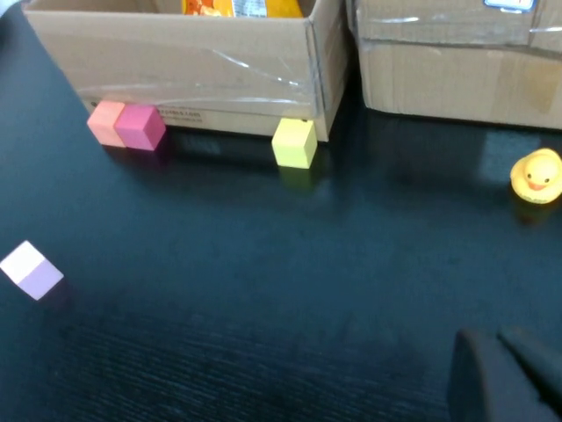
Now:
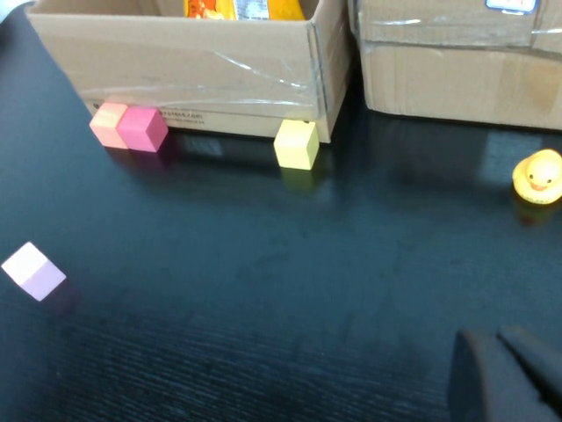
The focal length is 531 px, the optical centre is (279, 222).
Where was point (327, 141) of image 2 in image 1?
[326, 139]
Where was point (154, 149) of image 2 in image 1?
[152, 148]
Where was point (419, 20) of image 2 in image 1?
[417, 18]
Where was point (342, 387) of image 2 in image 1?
[340, 386]
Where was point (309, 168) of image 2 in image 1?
[307, 167]
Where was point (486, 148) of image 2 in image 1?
[484, 147]
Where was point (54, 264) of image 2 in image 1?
[52, 263]
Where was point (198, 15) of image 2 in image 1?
[195, 12]
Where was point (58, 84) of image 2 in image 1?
[55, 82]
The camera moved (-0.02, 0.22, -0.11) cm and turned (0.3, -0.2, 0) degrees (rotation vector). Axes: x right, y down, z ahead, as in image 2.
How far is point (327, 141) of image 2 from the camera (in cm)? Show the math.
In image 1: (326, 139)
Lens distortion: small
With the camera's turn undone = (326, 139) rotated by (-0.3, 0.2, 0) degrees = (328, 142)
Parallax in x = 328 - 327 = 1 px, too small to triangulate
Depth ~ 56.9 cm
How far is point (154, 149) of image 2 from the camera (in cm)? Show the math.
In image 1: (152, 148)
Lens distortion: small
With the camera's turn undone = (152, 148) rotated by (-0.3, 0.2, 0) degrees = (154, 151)
Parallax in y = 151 - 149 = 2 px, too small to triangulate
Depth ~ 60.9 cm
